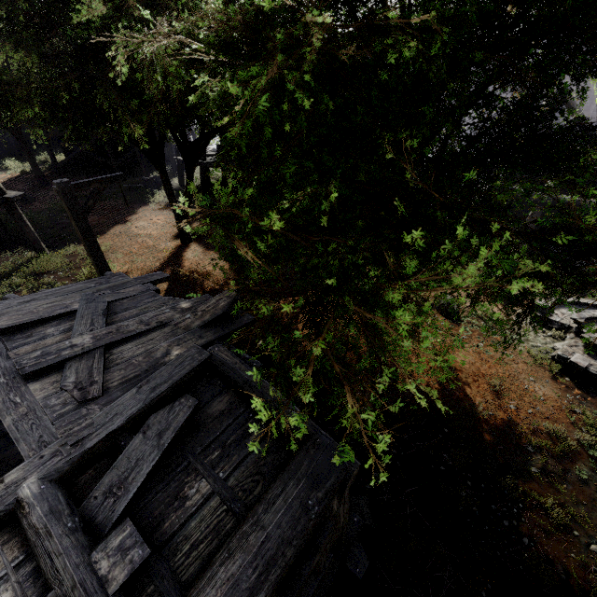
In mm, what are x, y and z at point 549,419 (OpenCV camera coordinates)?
(6274, 3015, 7449)

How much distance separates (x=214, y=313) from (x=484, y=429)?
22.7 feet

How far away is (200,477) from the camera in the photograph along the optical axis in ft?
10.7

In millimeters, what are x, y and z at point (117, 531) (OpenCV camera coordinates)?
(-1642, 2106, 2701)

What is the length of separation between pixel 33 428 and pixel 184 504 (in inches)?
78.6

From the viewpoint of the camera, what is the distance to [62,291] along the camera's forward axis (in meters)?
6.30

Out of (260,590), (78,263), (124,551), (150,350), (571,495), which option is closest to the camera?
(260,590)

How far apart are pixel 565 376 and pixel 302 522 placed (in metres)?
9.57

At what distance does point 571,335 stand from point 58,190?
594 inches

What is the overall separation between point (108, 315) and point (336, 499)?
4.92 metres

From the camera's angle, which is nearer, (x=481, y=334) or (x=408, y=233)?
(x=408, y=233)

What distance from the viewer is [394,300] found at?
200 centimetres

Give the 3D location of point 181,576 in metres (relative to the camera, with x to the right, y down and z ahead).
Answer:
(-1.05, 2.50, 2.68)

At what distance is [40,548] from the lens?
8.46 ft

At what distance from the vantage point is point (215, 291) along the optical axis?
11688 mm

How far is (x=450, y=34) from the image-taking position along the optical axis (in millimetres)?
2471

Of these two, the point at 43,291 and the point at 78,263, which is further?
the point at 78,263

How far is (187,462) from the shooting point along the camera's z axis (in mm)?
3340

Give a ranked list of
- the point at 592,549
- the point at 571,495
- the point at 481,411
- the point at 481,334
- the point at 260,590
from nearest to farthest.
the point at 260,590 → the point at 592,549 → the point at 571,495 → the point at 481,411 → the point at 481,334

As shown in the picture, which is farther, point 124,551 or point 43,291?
point 43,291

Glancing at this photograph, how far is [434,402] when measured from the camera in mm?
7797

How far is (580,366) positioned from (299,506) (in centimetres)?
956

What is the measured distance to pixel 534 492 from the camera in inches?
241
